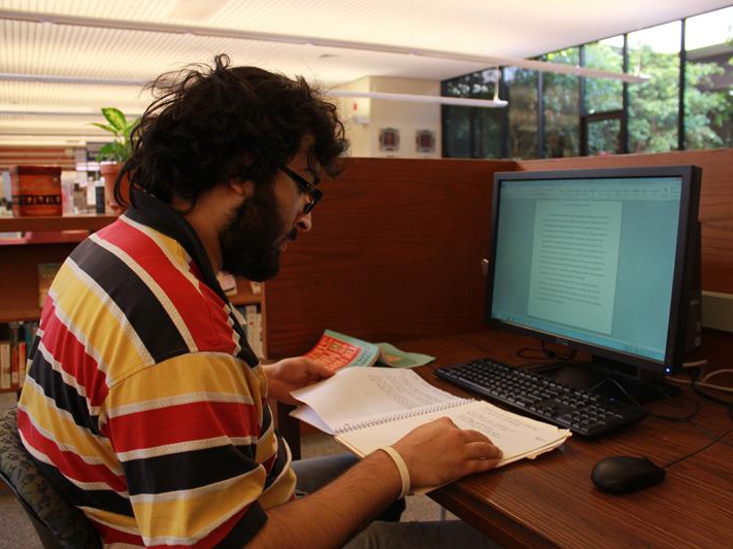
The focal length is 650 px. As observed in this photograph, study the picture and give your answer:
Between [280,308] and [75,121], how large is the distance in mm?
15208

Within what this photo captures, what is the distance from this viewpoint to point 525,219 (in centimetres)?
137

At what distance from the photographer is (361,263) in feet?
5.14

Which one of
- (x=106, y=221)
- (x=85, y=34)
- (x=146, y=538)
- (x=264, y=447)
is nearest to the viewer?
(x=146, y=538)

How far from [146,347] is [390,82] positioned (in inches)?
433

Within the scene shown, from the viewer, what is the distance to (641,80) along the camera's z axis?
7.17m

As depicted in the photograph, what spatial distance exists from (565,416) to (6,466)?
2.57 ft

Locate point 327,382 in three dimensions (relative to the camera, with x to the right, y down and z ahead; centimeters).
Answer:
(-8, 21, 126)

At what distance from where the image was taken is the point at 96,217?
8.76 ft

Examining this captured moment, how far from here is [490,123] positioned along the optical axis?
10.4m

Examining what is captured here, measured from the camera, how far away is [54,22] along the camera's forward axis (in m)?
4.39

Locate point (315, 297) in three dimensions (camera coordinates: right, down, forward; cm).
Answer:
(-12, 5, 153)

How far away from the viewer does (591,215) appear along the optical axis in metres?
1.22

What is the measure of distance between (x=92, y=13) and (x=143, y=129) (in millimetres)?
6725

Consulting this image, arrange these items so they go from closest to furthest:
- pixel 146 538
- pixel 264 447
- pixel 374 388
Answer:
pixel 146 538
pixel 264 447
pixel 374 388

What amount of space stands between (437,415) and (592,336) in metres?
0.35

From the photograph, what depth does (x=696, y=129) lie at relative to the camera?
23.3 ft

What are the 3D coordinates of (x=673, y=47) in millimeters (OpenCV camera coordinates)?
(3529, -2605, 7368)

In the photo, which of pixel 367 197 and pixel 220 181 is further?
pixel 367 197

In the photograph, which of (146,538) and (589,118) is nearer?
(146,538)

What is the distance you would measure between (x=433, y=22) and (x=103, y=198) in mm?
5407

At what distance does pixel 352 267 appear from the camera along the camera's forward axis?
1.56 m

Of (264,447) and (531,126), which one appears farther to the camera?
(531,126)
